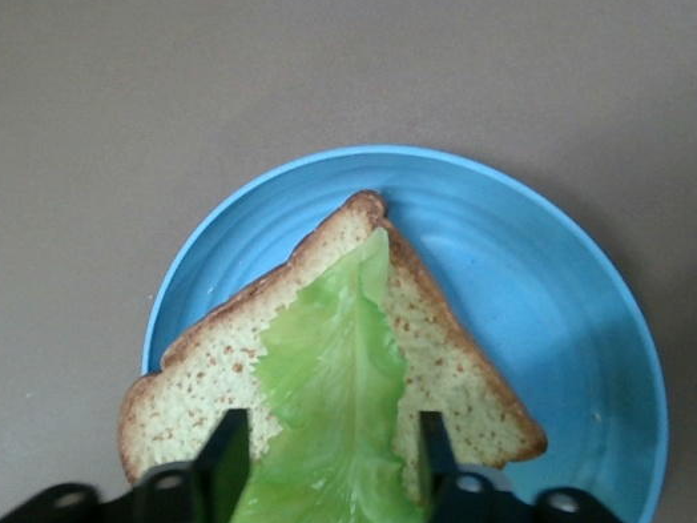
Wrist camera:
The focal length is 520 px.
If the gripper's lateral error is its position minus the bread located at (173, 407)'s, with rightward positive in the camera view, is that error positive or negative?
positive
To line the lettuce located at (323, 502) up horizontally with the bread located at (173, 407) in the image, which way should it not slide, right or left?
right
